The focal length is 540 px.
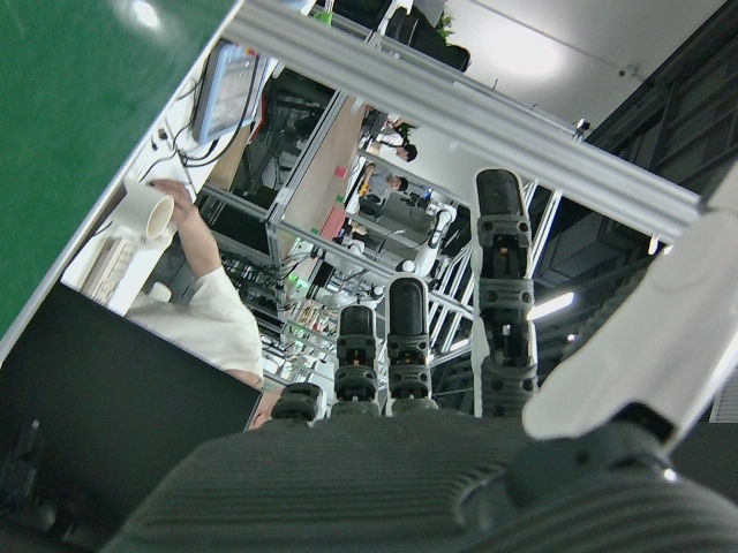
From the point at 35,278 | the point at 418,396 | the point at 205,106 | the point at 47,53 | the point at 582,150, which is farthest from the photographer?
the point at 205,106

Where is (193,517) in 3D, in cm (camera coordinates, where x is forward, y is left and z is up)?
(7.5, 2.5, -3.3)

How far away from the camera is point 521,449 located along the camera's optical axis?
0.077 m

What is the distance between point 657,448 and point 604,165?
619 mm

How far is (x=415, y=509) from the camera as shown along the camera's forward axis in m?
0.074

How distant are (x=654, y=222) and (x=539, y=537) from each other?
25.82 inches

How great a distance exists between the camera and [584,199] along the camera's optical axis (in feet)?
2.058

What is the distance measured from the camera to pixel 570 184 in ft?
2.041

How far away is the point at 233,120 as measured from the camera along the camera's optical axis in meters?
1.026

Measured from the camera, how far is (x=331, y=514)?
0.243ft

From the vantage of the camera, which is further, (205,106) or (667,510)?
(205,106)

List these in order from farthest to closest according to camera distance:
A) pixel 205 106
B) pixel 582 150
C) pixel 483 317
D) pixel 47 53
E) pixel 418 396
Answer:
pixel 205 106 → pixel 582 150 → pixel 47 53 → pixel 418 396 → pixel 483 317

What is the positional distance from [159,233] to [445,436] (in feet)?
2.704

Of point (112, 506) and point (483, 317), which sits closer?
point (483, 317)

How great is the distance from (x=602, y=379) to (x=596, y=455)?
1.1 cm

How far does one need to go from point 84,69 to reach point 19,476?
23.31 inches

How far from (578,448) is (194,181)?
3.482 ft

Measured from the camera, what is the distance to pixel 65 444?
638mm

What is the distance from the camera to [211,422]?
0.603 metres

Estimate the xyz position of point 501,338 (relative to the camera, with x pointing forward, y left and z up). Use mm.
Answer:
(176, -43, -19)

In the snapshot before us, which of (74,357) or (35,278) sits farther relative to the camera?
(74,357)

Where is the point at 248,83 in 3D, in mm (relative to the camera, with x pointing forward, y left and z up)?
(1014, 231, 374)

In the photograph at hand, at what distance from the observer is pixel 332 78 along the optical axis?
0.579 m
